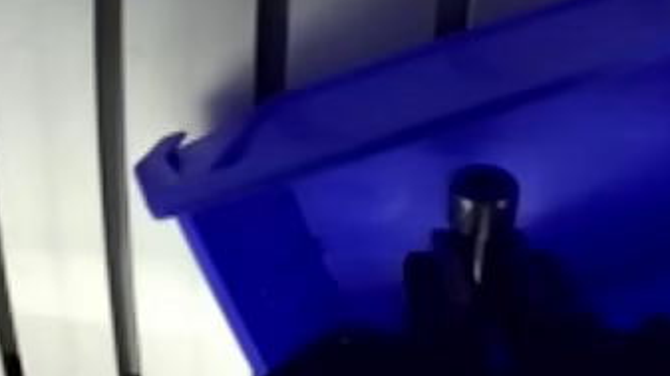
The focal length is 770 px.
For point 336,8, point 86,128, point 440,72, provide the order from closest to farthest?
point 440,72
point 336,8
point 86,128

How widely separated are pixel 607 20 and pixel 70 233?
178mm

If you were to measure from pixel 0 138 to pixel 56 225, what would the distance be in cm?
3.5

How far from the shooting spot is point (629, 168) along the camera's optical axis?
216 millimetres

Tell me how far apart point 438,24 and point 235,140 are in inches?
2.75

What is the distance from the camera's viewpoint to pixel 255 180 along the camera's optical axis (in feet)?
0.497

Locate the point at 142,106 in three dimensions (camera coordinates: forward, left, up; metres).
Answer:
(0.224, 0.058, 0.024)

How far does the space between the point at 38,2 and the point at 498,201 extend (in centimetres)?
14.8

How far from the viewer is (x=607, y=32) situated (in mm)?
153

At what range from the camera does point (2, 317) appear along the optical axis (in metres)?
0.267

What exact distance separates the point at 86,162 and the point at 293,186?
6.7cm

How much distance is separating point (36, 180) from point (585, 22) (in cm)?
17.4

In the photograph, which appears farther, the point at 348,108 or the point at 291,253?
the point at 291,253

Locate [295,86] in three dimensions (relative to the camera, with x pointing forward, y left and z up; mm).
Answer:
(218, 11, 29)

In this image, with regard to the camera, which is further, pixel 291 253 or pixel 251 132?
pixel 291 253

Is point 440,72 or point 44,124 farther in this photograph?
point 44,124

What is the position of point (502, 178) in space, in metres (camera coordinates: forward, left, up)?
(0.167, -0.037, 0.002)

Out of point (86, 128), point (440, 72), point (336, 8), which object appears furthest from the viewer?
point (86, 128)

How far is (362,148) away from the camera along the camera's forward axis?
5.74 inches

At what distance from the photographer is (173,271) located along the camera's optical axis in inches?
9.61

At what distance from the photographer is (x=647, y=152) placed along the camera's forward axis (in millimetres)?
213

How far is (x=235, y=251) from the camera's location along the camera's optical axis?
8.21 inches

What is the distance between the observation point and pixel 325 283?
0.237m
